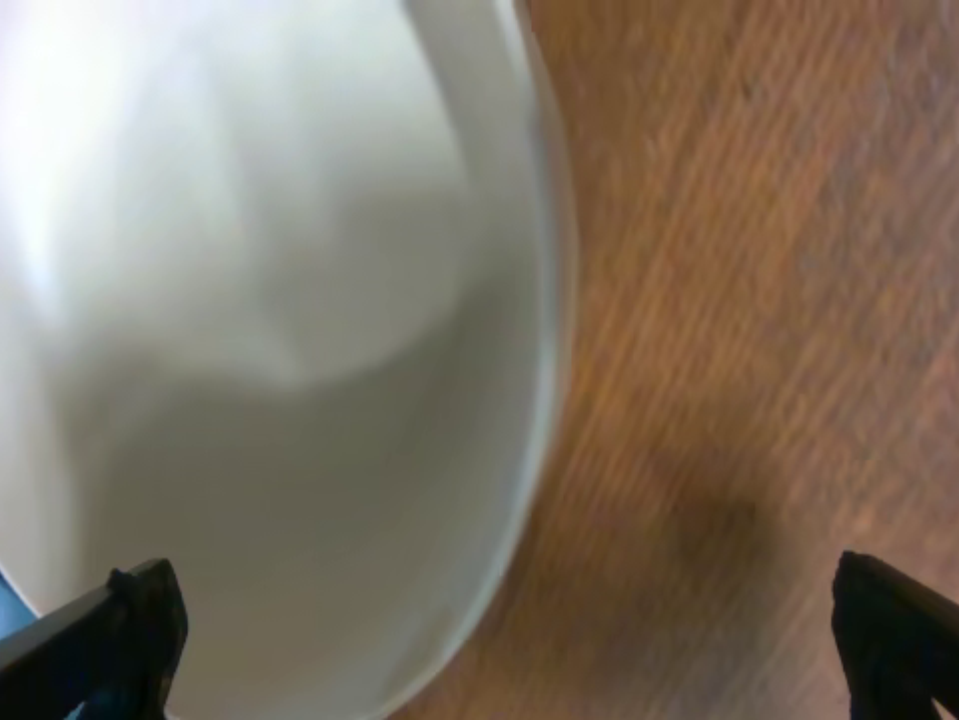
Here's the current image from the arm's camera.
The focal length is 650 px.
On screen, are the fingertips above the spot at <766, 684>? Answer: yes
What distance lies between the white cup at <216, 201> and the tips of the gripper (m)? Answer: 0.135 m
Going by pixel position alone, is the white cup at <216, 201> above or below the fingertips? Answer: above
